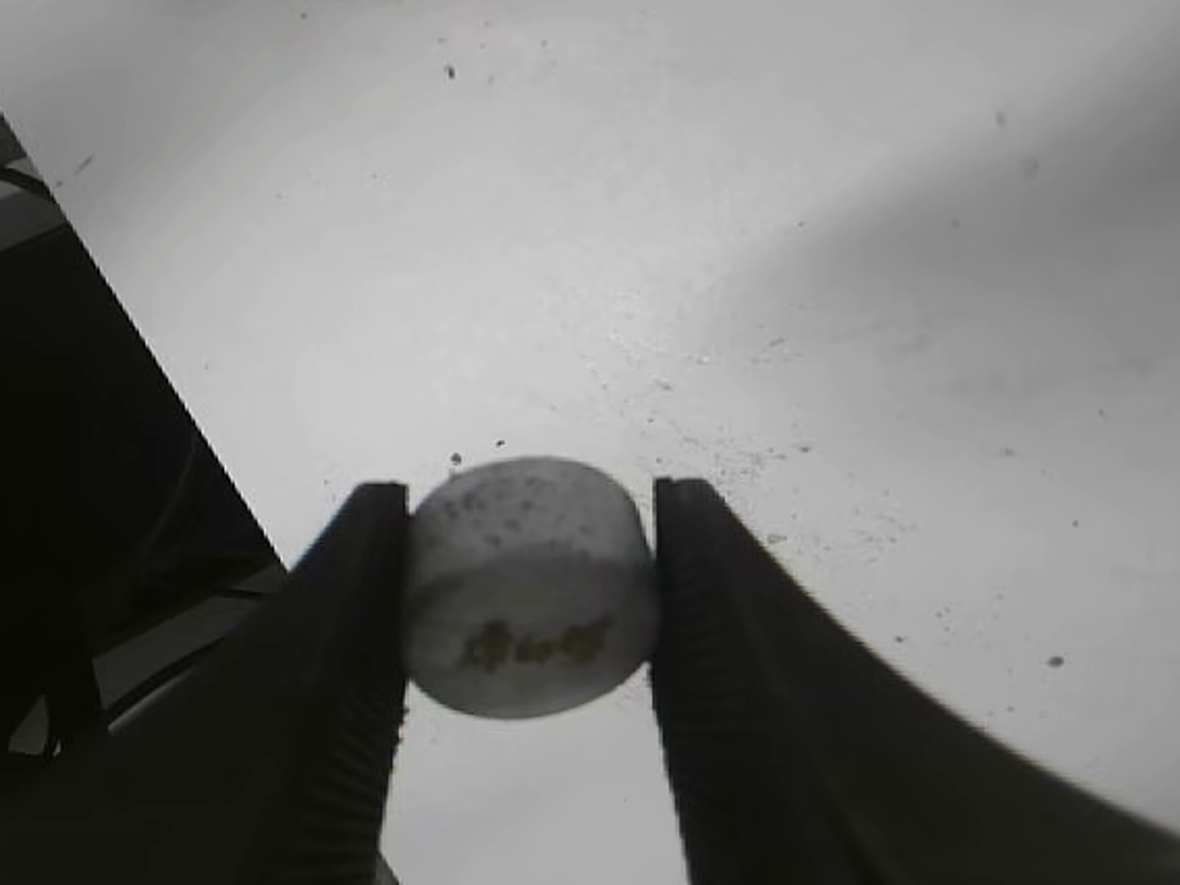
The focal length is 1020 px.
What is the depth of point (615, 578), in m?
0.109
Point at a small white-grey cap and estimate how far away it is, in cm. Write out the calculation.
Location: (524, 588)
Edges: (530, 458), (530, 717)
Apparent span = 717 - 458 = 259 px
Physical span: about 2.9 cm
Distance = focal length * physical span / apparent span = 1020 * 2.9 / 259 = 11.4 cm
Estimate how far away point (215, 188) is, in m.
0.265
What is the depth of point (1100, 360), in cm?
19.7
